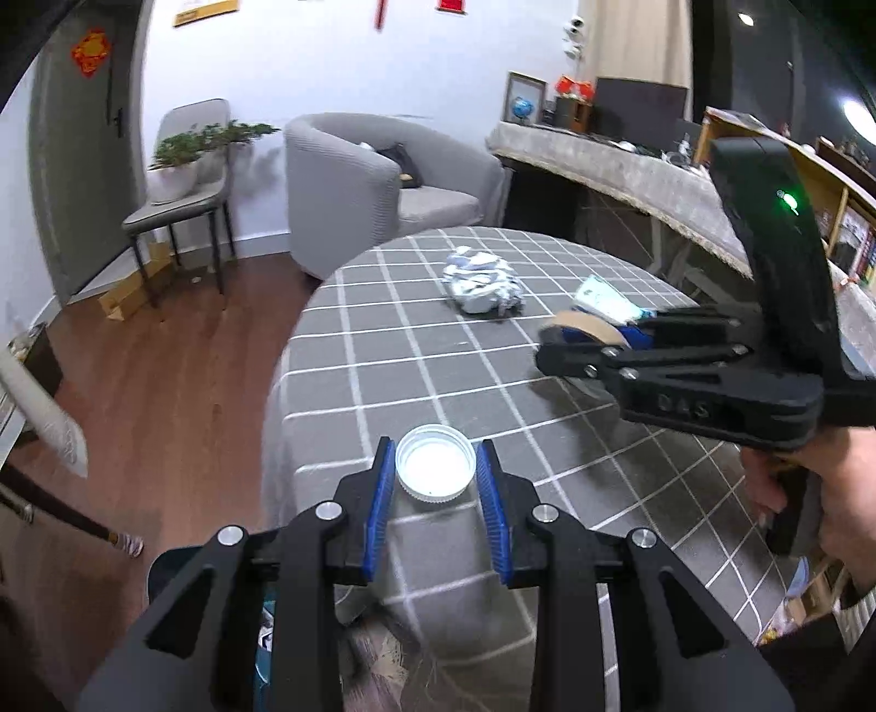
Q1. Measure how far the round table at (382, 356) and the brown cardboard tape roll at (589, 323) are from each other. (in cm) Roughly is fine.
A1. 12 centimeters

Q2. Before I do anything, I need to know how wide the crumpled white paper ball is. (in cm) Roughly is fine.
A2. 6 centimeters

